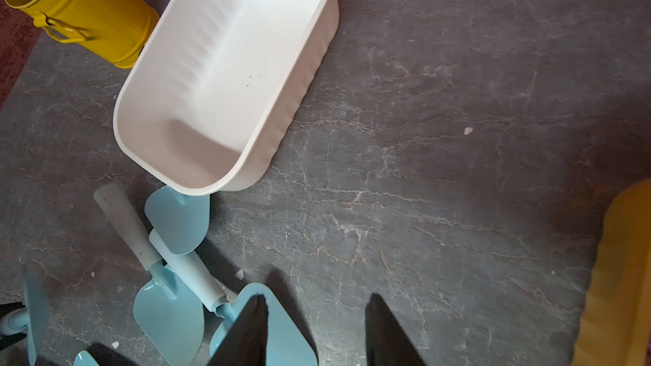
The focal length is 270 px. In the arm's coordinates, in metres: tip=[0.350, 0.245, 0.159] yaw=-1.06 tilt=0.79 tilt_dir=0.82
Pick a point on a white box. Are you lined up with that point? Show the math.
White box: at (225, 61)
Where the gripper would land, going straight down: (365, 271)
Gap right in the image ≈ -0.155 m
Gap up in the image ≈ 0.217 m
Image right, in the arm's axes = (cos(yaw), sin(yaw)) = (cos(-1.06), sin(-1.06)) = (0.489, -0.872)
Image up, in the arm's axes = (-sin(yaw), cos(yaw)) = (0.872, 0.489)
Move = gap right × image right + gap up × image up = -0.155 × (0.489, -0.872) + 0.217 × (0.872, 0.489) = (0.113, 0.241) m
Target = tip + move = (0.350, 0.245) + (0.113, 0.241) = (0.463, 0.486) m
Length of the move = √(0.113² + 0.241²) = 0.266 m
Lined up (within 0.02 m)? 0.266 ≥ 0.02, so no
